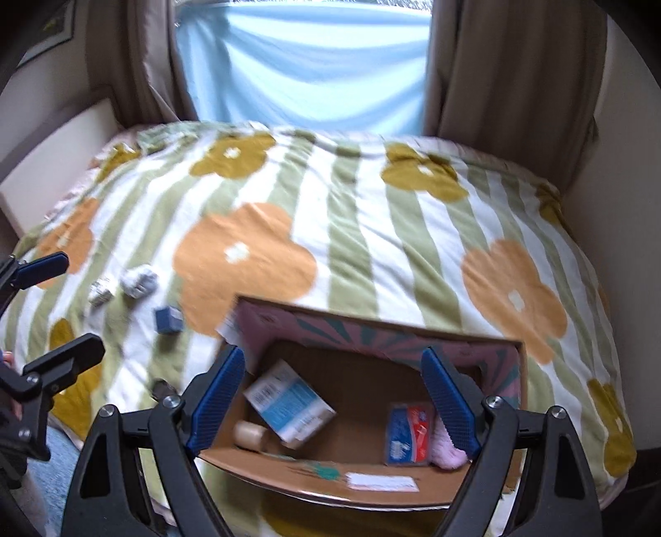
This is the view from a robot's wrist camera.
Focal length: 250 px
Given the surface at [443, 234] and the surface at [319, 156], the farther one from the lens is the surface at [319, 156].
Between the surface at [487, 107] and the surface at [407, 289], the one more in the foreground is the surface at [407, 289].
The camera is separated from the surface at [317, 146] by 27 in.
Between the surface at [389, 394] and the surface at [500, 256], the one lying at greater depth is the surface at [500, 256].
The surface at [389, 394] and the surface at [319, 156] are 25 in apart.
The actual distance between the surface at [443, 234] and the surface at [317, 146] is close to 18 in.
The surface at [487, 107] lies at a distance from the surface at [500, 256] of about 25 in.
